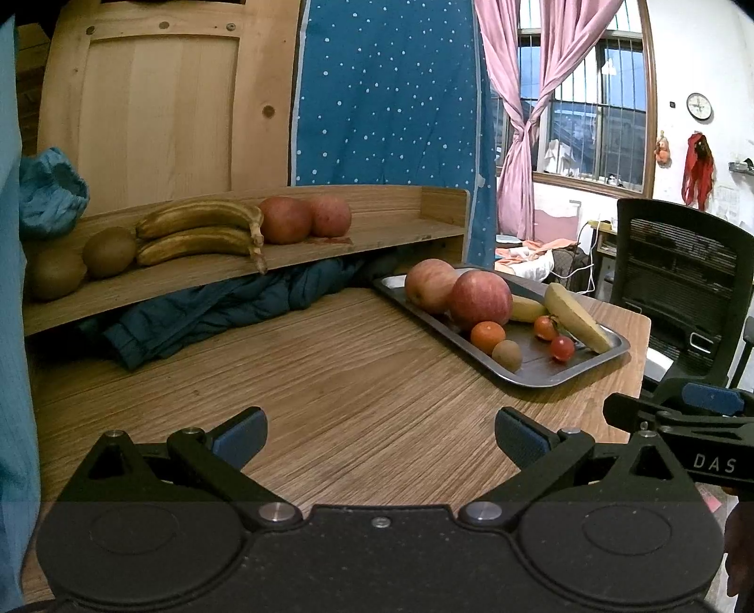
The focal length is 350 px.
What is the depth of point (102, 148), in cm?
27.4
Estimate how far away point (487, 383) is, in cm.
28.2
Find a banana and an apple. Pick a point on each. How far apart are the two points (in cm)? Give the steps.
Banana: pixel (213, 239), depth ≈ 35.8 cm
Apple: pixel (480, 296), depth ≈ 32.3 cm
Difference across the image ≈ 29.1 cm
Depth difference = 35.8 − 32.3 = 3.5 cm
Total distance = √(difference across the image² + depth difference²) = √(29.1² + 3.5²) = 29.3 cm
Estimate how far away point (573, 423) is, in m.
0.229
